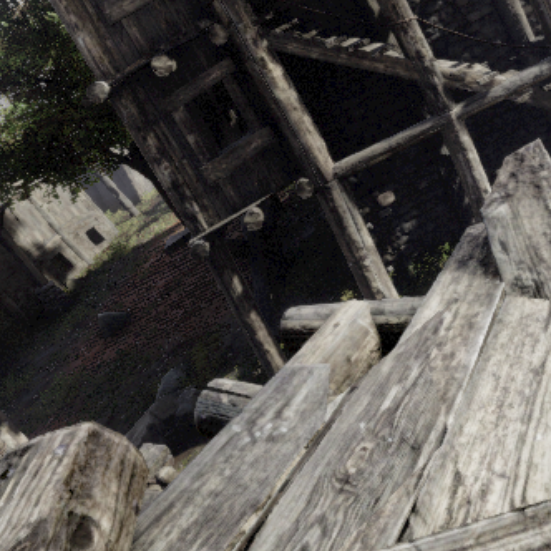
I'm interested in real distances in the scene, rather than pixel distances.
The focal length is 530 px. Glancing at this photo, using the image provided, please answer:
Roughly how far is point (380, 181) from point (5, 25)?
1062 centimetres

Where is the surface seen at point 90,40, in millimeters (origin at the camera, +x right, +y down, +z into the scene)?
(-2757, -3584, 8134)

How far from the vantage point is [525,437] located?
1696 millimetres

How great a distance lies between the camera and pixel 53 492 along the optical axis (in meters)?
1.70

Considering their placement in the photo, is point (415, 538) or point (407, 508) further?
point (407, 508)

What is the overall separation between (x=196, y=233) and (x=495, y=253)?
22.9 ft

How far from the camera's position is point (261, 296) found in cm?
1081

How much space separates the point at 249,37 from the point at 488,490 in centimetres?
764

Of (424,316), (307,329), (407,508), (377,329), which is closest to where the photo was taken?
(407,508)

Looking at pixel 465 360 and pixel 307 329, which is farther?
pixel 307 329

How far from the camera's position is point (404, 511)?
1.67 meters

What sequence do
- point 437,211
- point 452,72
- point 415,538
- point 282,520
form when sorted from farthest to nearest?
1. point 437,211
2. point 452,72
3. point 282,520
4. point 415,538

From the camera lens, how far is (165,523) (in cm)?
209

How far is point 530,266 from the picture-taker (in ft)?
8.21

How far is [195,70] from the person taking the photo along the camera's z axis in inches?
328

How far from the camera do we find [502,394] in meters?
1.92

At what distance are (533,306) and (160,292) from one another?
17.7 metres

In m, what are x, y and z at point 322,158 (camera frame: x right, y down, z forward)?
(0.79, -1.94, 8.53)

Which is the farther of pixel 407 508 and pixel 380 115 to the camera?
pixel 380 115

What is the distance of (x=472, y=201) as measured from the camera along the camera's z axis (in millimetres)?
8801

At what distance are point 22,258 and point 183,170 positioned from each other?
1597cm

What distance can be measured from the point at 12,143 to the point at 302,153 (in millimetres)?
8723

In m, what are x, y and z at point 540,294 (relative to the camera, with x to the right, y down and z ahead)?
(1.24, 0.09, 2.37)
